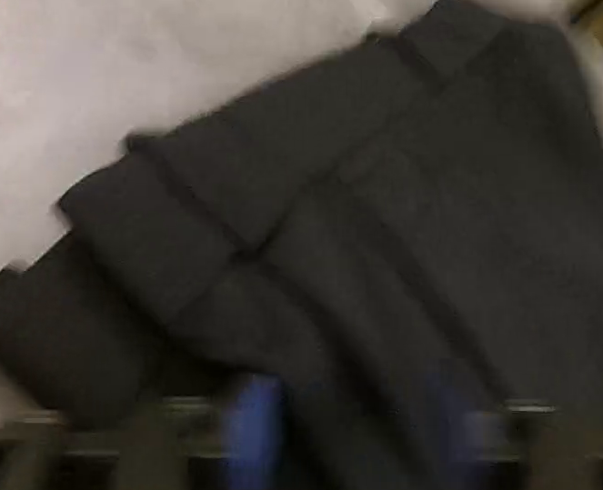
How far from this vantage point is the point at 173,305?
0.514ft

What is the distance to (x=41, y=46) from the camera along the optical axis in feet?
0.643

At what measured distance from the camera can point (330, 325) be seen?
6.94 inches

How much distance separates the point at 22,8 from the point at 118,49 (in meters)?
0.036

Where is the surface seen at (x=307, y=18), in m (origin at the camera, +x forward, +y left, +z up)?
(0.296, -0.002, 0.103)

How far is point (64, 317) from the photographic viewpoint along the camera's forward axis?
150 mm

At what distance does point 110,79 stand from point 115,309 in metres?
0.088

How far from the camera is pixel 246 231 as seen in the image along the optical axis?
175 millimetres

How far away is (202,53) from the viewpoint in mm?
242

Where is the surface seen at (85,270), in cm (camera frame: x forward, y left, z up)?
(15.7, 5.2, -0.6)

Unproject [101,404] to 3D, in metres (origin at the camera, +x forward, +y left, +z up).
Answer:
(0.145, 0.045, -0.036)

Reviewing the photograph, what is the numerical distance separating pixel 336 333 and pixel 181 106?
0.097 metres

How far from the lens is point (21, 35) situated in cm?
19.3

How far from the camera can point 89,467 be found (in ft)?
0.277

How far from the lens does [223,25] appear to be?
0.258m
